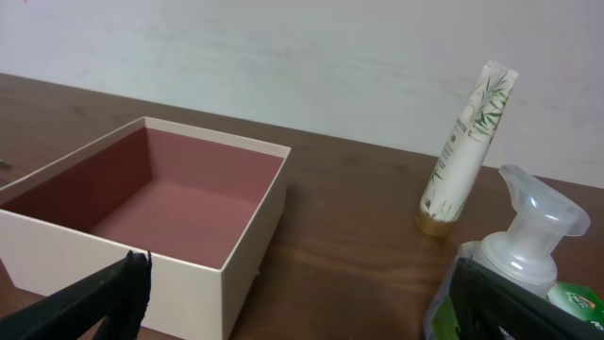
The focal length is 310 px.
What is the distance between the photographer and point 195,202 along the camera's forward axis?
1.259ft

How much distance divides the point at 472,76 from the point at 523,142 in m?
0.16

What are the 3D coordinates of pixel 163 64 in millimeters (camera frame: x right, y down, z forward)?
(-270, -207, 607)

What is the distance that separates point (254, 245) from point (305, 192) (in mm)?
175

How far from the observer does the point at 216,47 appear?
0.57m

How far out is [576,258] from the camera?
381 millimetres

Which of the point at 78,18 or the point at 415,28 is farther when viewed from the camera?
the point at 78,18

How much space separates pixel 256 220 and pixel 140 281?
0.17 metres

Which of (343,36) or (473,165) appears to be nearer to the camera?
(473,165)

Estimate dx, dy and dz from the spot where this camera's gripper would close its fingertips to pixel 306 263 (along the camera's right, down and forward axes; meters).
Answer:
(0.008, 0.064, 0.228)

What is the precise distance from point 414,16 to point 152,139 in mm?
432

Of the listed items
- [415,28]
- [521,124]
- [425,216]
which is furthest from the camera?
[521,124]

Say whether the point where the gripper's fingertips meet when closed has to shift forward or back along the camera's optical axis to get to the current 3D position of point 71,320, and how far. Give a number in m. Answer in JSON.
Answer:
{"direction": "back", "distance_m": 0.032}

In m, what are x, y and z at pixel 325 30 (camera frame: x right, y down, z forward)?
(0.044, -0.234, 0.519)

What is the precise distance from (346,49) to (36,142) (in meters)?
0.52

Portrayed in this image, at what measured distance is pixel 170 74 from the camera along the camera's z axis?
0.61 metres

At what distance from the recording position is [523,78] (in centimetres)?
49.5

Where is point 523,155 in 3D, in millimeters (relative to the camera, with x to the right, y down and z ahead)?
(409, -24, 554)

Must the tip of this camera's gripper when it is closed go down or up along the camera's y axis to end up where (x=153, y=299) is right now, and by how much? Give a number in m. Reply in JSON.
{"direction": "down", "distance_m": 0.062}

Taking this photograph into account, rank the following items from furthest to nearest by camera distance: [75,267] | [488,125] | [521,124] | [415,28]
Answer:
[521,124]
[415,28]
[488,125]
[75,267]

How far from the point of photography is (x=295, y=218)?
1.258 feet

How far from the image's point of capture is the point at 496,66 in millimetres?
305

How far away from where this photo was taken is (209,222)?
0.35 metres

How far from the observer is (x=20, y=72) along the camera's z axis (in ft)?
2.24

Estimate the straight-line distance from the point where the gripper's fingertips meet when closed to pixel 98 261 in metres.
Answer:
0.19

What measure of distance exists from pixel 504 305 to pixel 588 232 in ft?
1.70

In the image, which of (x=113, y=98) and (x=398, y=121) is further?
(x=113, y=98)
